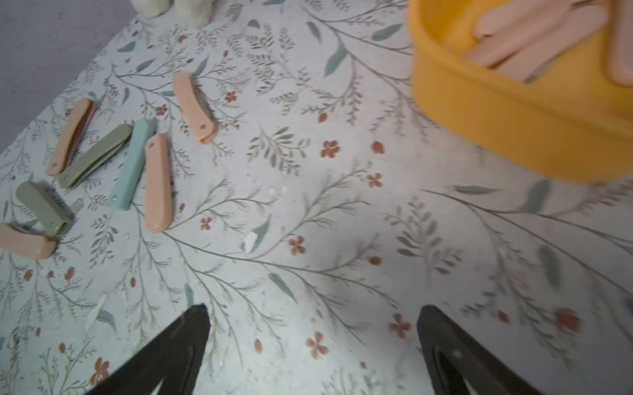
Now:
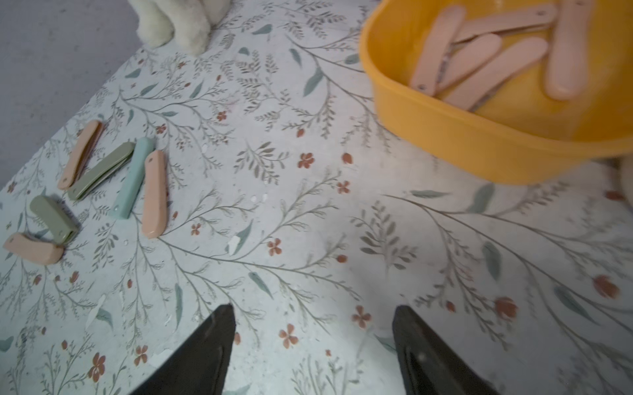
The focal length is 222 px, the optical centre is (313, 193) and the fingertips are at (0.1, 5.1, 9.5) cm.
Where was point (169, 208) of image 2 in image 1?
[174, 199]
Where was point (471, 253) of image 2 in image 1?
[526, 258]
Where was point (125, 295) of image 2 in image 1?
[128, 294]
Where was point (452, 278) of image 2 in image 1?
[504, 286]
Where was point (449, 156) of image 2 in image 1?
[498, 146]
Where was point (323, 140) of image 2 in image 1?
[350, 126]
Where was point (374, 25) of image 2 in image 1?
out of view
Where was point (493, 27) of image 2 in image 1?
out of view
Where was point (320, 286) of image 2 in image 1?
[351, 291]
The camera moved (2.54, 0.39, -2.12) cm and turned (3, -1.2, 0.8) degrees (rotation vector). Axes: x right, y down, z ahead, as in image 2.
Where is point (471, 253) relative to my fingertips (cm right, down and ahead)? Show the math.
Match in image 1: (526, 258)
Lens distortion: small
Corrected for the turn = (526, 258) rotated by (-3, 1.2, -0.8) degrees = (540, 269)
Disparity in x = 540 - 471 = 69 px
Pixels from centre = 540 - 313 = 227 px
Depth = (focal length · move right - pixels from centre · move ahead) / disparity = (222 · 2.54 - 227 · (-2.12)) / 69 = (563.88 - (-481.24)) / 69 = 1045.12 / 69 = 15.1 cm
Right of the camera ≈ 10.8 cm
Down from the camera ≈ 3.9 cm
Offset = (right, down, depth) - fingertips = (10.8, 3.9, 15.1) - (0.1, 5.1, 9.5) = (10.7, -1.2, 5.6) cm
Is that point where the fingertips would close? no
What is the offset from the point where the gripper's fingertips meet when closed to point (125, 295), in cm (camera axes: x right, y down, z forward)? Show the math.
Match in image 1: (128, 294)
Lens distortion: small, but non-square pixels can throw off triangulation
Depth by eye ≈ 21.5 cm
Right of the camera ≈ -18.3 cm
Down from the camera ≈ 9.2 cm
Offset = (right, down, depth) - fingertips = (-18.3, 9.2, 21.5) - (0.1, 5.1, 9.5) = (-18.4, 4.1, 12.0) cm
Is that point where the fingertips would close? no
